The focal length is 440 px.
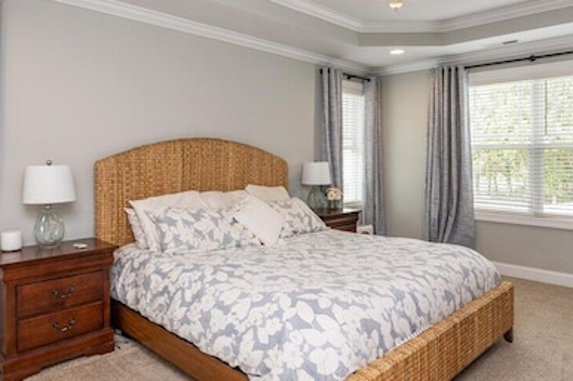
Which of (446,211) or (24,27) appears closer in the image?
(24,27)

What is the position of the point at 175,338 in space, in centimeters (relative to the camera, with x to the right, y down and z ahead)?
(-65, 85, 258)

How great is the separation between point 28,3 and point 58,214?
4.88 feet

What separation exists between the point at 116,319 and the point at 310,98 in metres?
3.14

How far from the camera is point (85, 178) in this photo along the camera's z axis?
321cm

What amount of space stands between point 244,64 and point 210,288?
8.54 feet

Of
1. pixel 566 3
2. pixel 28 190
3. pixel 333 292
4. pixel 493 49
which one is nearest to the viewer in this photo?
pixel 333 292

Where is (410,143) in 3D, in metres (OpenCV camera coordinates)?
(1.57, -0.62, 5.78)

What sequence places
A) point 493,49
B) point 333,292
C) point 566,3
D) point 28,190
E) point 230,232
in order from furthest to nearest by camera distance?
1. point 493,49
2. point 566,3
3. point 230,232
4. point 28,190
5. point 333,292

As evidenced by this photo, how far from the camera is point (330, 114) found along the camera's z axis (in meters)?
5.16

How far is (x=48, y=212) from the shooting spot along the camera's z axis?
2.87 metres

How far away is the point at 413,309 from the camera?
2383 mm

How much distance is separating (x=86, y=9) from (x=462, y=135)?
4.17m

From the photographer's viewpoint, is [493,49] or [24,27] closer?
[24,27]

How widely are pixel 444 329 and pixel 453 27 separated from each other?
345cm

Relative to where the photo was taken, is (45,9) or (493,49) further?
(493,49)

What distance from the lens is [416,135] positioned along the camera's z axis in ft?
18.7

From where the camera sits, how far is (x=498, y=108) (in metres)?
5.15

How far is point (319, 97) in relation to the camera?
16.9ft

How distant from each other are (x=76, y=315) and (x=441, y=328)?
2.17m

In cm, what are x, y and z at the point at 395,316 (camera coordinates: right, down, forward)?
(52, 61, 226)

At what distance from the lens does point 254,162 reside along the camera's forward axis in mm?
4393

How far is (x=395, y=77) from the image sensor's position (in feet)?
19.2
